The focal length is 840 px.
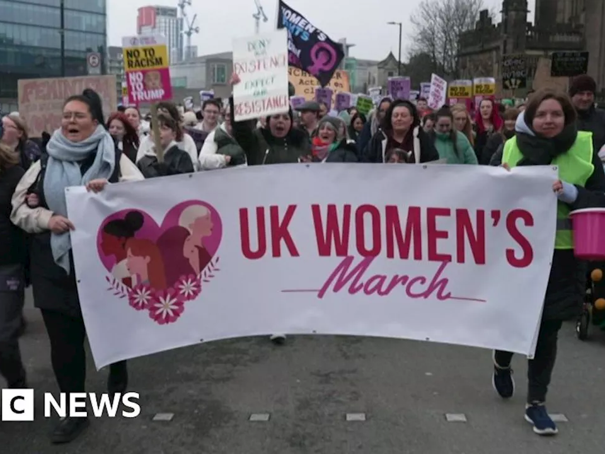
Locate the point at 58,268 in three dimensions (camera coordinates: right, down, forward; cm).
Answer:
(-130, 22, 446)

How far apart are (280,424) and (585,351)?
2757mm

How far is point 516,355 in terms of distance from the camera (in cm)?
623

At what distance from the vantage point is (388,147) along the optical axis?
21.7 ft

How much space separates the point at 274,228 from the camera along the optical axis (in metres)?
4.66

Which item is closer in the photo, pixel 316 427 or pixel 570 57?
pixel 316 427

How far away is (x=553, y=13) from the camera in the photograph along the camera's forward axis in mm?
65291

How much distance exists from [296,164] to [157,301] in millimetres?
1088

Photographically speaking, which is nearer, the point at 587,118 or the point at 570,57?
the point at 587,118

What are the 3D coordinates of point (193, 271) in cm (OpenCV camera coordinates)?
(-61, 25, 468)

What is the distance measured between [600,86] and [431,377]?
4954 centimetres

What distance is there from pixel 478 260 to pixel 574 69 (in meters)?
18.4

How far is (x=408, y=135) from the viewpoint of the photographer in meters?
6.56

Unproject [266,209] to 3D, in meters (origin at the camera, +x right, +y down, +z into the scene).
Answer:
(-0.20, -0.10, 4.64)

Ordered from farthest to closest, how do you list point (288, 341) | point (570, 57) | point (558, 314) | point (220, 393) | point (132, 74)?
point (570, 57) → point (132, 74) → point (288, 341) → point (220, 393) → point (558, 314)

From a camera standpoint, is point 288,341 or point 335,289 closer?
point 335,289

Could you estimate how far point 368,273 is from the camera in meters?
4.67

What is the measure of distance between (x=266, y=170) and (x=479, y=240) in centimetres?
124

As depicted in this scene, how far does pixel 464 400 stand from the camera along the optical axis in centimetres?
519

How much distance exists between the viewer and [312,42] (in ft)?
34.7

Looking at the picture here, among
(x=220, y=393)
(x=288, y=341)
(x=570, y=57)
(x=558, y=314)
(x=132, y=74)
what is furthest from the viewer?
(x=570, y=57)

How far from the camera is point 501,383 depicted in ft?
16.9

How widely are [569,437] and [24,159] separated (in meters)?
4.65
